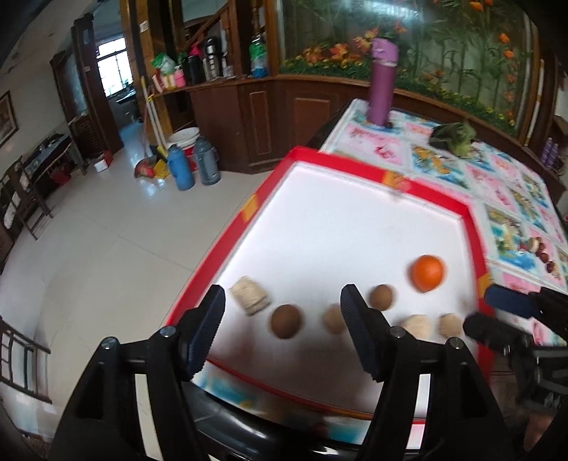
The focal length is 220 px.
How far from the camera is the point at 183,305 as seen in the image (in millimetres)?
136

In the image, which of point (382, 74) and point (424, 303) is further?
point (382, 74)

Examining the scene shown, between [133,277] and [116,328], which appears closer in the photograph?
[116,328]

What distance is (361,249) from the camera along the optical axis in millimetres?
194

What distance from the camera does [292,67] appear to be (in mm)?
1060

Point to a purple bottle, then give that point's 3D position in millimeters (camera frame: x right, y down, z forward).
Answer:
(382, 82), at (221, -334, 357)

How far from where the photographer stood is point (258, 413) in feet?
0.364

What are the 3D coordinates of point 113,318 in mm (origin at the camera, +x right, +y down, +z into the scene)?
(-895, 451, 842)

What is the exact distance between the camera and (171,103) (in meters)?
1.436

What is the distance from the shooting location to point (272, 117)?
1.301 meters

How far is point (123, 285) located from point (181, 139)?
1.110 m

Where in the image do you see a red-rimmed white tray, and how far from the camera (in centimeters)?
(355, 227), 21.2 centimeters

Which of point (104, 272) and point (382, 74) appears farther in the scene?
point (104, 272)

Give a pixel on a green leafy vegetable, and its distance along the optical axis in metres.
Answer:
(456, 137), 0.316 metres

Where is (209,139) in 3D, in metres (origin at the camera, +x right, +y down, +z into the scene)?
(-0.527, -0.693, 1.440)

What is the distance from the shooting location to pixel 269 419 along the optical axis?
0.109 m

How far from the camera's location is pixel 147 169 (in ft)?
5.373

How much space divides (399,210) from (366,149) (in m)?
0.163

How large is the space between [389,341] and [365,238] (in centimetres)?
14.6

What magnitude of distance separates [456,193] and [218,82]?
54.99 inches
